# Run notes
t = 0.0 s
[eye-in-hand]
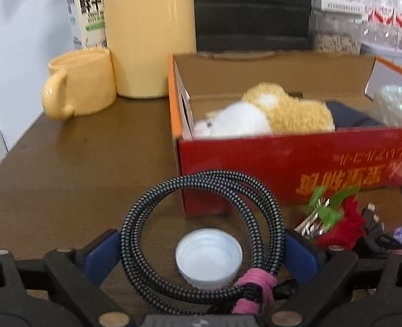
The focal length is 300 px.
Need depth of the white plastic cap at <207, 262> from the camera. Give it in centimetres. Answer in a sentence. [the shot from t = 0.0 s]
The camera sees the white plastic cap at <207, 262> at a depth of 17 cm.

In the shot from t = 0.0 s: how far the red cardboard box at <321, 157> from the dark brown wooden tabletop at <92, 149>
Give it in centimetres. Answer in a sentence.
The distance of the red cardboard box at <321, 157> from the dark brown wooden tabletop at <92, 149> is about 24 cm.

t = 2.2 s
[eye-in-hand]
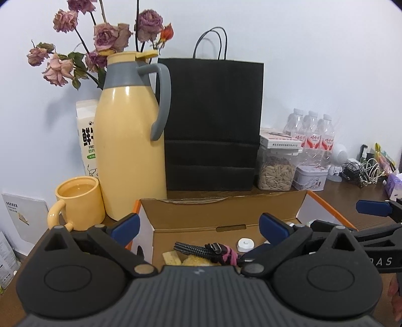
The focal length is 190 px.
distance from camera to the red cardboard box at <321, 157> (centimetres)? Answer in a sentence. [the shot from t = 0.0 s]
The distance from the camera to the red cardboard box at <321, 157> is 20 cm.

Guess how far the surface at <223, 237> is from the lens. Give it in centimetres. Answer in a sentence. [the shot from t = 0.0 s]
The distance between the lens and the surface at <223, 237> is 19 cm.

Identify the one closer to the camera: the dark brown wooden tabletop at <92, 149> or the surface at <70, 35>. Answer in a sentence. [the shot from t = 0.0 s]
Between the surface at <70, 35> and the dark brown wooden tabletop at <92, 149>, the nearer to the camera turns out to be the dark brown wooden tabletop at <92, 149>.

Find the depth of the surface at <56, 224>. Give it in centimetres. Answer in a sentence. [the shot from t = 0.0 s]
The z-distance from the camera to the surface at <56, 224> is 23 cm.

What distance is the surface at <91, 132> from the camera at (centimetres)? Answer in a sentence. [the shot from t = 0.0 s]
By my estimate, the surface at <91, 132> is 35 cm from the camera.

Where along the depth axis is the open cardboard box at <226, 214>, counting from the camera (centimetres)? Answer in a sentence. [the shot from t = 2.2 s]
In camera coordinates, the open cardboard box at <226, 214> has a depth of 33 cm.

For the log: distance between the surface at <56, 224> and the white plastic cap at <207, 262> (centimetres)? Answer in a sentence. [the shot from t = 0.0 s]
Between the surface at <56, 224> and the white plastic cap at <207, 262>, the distance is 14 cm.

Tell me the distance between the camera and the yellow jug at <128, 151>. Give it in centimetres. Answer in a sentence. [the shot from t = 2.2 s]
Seen from the camera, the yellow jug at <128, 151> lies at a depth of 29 cm.

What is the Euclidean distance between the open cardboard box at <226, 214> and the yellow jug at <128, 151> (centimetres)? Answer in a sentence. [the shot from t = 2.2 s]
A string stretched from the open cardboard box at <226, 214> to the yellow jug at <128, 151> would measure 20 cm.

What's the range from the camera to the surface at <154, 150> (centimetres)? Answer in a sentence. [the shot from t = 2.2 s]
The estimated depth of the surface at <154, 150> from the camera is 32 cm.

